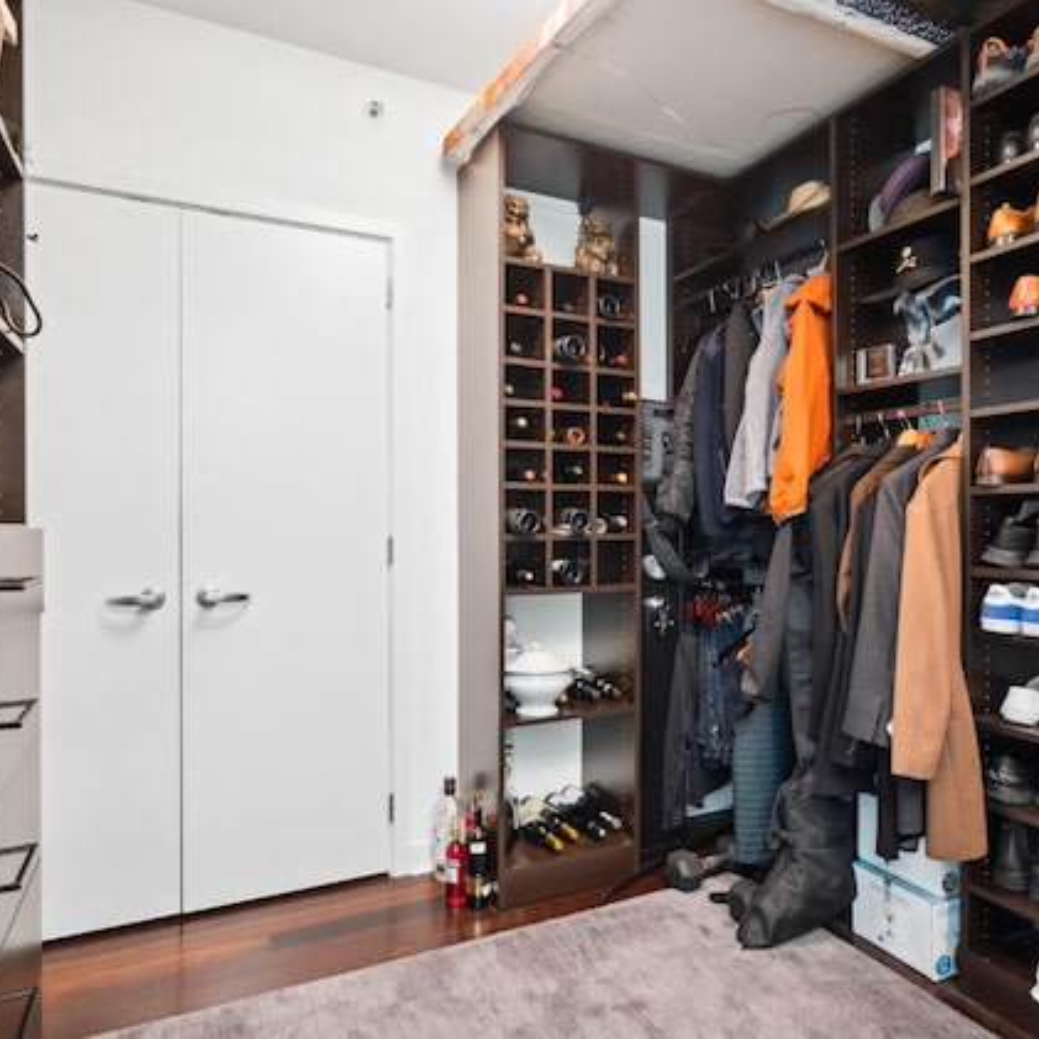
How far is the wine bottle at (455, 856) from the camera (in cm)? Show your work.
Edge pixels: (458, 816), (458, 908)
Actual size parallel to the image plane ≈ 30.4 cm
Size in the image = 908 - 816 = 92 px
Focal length ≈ 720 px
Depth = focal length × actual size / size in the image = 720 × 30.4 / 92 = 237.9 cm
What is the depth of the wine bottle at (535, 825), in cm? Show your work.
Edge pixels: (529, 796), (555, 854)
Actual size parallel to the image plane ≈ 22.9 cm
Size in the image = √((555 - 529)² + (854 - 796)²) = 64 px
Depth = focal length × actual size / size in the image = 720 × 22.9 / 64 = 257.6 cm
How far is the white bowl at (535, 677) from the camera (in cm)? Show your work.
Edge pixels: (538, 644), (538, 719)
Actual size parallel to the image plane ≈ 26.2 cm
Size in the image = 719 - 644 = 75 px
Depth = focal length × actual size / size in the image = 720 × 26.2 / 75 = 251.5 cm
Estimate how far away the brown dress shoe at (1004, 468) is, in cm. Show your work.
Edge pixels: (974, 466), (1033, 467)
Actual size parallel to the image plane ≈ 14.6 cm
Size in the image = √((1033 - 974)² + (467 - 466)²) = 59 px
Depth = focal length × actual size / size in the image = 720 × 14.6 / 59 = 178.2 cm
